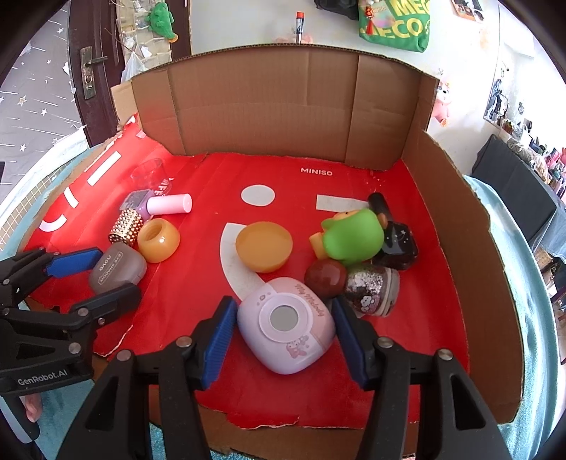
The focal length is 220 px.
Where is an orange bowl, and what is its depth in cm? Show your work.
Location: (264, 245)
Endpoints: (237, 233), (288, 259)
Size in the image = sqrt((288 - 237)^2 + (259 - 233)^2) = 57 px
Physical size ≈ 3.9 cm
Distance = focal length * physical size / size in the image = 220 * 3.9 / 57 = 15.1 cm
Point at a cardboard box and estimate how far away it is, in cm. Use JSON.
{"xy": [283, 116], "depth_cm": 20.8}
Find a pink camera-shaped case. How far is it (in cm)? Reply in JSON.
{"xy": [283, 325], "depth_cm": 10.1}
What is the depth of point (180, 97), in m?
0.20
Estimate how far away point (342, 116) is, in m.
0.20
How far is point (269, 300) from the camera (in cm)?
10.9
